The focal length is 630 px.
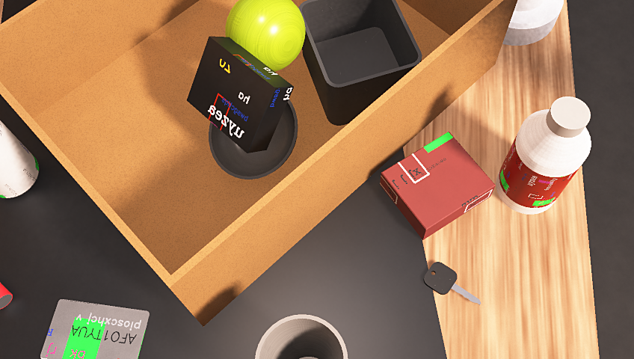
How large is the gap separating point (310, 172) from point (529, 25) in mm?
312

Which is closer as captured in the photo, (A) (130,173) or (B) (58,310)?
(B) (58,310)

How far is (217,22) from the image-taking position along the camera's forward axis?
2.312 ft

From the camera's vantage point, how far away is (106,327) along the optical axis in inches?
22.03

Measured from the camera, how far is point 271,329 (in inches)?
17.95

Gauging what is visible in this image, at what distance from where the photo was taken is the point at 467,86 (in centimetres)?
65.0

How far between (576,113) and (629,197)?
944 millimetres

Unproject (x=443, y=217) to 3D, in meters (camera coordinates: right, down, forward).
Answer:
(0.114, 0.034, 0.565)

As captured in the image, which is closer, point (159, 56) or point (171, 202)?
point (171, 202)

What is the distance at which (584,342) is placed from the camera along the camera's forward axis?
1.772ft

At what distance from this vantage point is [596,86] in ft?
4.71

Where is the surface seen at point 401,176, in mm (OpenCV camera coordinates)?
(78, -3, 584)

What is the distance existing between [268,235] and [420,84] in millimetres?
184

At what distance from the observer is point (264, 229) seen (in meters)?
0.51

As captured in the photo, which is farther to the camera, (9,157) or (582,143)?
(9,157)

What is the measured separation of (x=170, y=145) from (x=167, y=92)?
2.56 inches

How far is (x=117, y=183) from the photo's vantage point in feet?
2.04
